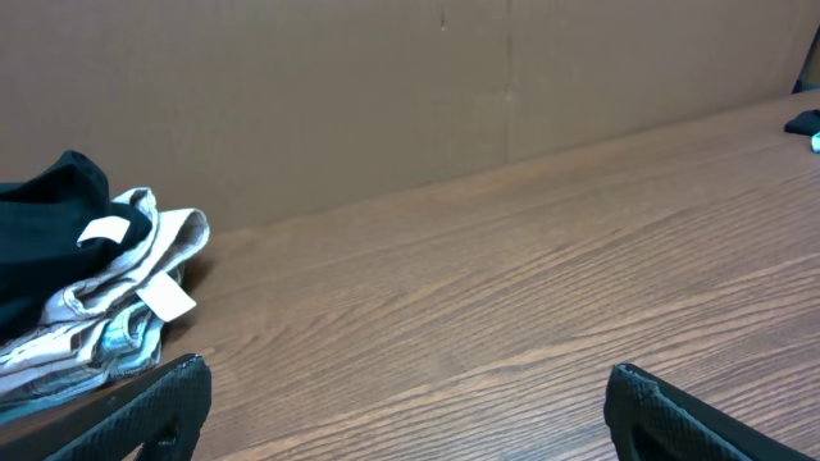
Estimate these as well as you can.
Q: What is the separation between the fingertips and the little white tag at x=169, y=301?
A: 37.4cm
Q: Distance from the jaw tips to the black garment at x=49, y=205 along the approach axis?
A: 26.6cm
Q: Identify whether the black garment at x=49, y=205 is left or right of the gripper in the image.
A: left
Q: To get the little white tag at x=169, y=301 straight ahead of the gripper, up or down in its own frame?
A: down
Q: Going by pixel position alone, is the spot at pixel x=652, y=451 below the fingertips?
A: yes
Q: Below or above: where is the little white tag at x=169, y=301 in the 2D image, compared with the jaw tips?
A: above
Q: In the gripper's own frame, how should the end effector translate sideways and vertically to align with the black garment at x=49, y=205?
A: left: 32.0cm and down: 6.7cm
